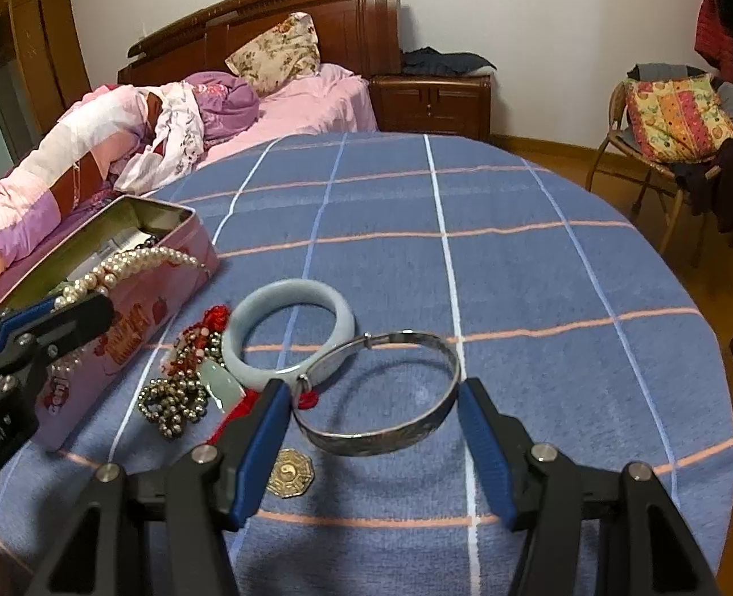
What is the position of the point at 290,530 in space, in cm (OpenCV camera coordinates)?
(-3.1, 9.5, 11.7)

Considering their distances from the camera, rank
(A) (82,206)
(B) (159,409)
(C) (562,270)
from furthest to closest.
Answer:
1. (A) (82,206)
2. (C) (562,270)
3. (B) (159,409)

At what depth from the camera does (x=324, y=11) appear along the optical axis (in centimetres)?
124.9

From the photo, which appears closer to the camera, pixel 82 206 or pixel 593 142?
pixel 82 206

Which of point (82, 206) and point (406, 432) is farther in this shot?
point (82, 206)

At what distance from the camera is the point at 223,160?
38.2cm

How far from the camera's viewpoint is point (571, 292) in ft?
0.59

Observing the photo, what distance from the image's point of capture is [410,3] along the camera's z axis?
1.29m

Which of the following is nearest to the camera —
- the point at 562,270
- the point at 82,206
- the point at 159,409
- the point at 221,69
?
the point at 159,409

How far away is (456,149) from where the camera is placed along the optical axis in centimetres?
32.3

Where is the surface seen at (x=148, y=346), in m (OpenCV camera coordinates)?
(-0.146, 0.033, 0.199)

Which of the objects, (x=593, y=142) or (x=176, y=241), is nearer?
(x=176, y=241)

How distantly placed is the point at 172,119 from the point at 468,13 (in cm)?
146.5

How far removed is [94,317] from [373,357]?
13.4 centimetres

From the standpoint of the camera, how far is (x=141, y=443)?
0.15 meters

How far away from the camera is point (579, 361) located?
0.488 feet

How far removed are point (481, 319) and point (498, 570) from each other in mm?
126

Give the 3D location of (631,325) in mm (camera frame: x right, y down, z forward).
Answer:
(147, 16, 153)

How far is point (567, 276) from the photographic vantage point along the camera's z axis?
189 mm

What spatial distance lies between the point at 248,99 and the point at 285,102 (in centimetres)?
25.0

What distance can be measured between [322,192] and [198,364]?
18.6cm

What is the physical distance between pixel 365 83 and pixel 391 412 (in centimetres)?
154.3

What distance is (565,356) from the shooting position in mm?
153
